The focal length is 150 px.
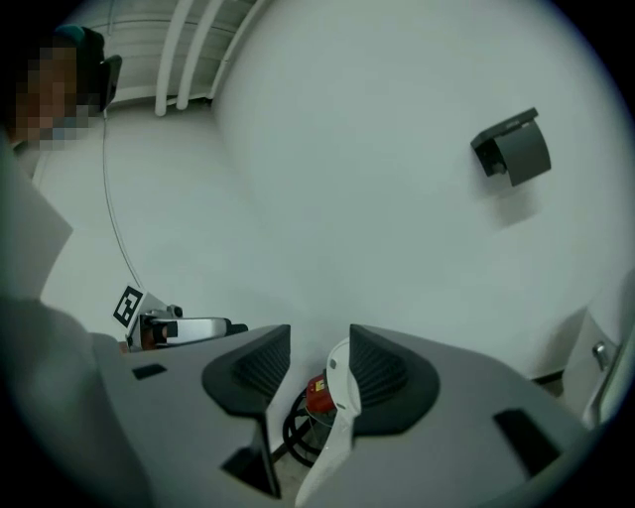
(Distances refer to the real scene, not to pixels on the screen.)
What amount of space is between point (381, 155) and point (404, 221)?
213mm

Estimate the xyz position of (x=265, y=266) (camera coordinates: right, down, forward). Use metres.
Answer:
(-0.310, 0.085, 0.874)

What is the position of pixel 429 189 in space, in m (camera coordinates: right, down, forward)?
(0.309, -0.175, 0.338)

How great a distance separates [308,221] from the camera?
670 mm

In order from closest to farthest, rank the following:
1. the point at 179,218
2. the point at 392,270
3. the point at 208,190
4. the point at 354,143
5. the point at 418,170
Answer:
1. the point at 418,170
2. the point at 354,143
3. the point at 392,270
4. the point at 179,218
5. the point at 208,190

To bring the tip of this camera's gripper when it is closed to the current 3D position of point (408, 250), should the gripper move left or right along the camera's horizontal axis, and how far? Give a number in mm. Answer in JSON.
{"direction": "right", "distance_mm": 303}

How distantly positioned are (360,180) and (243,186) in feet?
2.709

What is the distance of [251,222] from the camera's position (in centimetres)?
89.6

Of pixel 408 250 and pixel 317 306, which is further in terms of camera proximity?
pixel 317 306

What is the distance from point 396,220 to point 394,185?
0.360 feet

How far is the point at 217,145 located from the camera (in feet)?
2.844

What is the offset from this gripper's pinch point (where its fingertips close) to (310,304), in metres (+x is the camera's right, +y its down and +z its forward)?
(-0.036, 0.275, 0.812)

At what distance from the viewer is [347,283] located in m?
0.659

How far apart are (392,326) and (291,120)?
39.11 inches

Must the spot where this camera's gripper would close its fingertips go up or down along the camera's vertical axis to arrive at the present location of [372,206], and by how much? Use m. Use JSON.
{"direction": "up", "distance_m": 0.203}

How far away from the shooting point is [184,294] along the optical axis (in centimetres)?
55.2

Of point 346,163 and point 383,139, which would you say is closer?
point 383,139

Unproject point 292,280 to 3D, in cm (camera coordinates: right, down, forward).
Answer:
(-16.0, 18.2, 95.6)

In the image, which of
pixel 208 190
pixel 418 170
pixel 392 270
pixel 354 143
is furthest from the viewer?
pixel 208 190

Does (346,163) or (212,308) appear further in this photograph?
(212,308)

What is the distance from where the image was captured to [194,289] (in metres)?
0.592

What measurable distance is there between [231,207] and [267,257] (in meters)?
0.383

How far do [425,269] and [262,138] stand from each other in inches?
36.70

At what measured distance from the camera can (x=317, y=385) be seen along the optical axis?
601mm

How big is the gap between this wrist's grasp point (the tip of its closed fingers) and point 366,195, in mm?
460

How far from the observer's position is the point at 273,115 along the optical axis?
1.775ft

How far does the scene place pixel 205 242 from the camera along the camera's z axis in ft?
2.249
